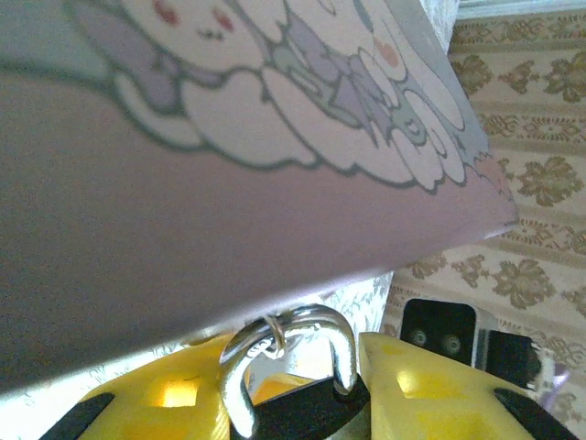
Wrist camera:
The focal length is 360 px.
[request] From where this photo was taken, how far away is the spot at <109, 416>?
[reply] Around 5.8 centimetres
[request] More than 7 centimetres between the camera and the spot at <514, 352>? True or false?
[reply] True
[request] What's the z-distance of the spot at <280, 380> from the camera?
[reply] Around 14.2 centimetres
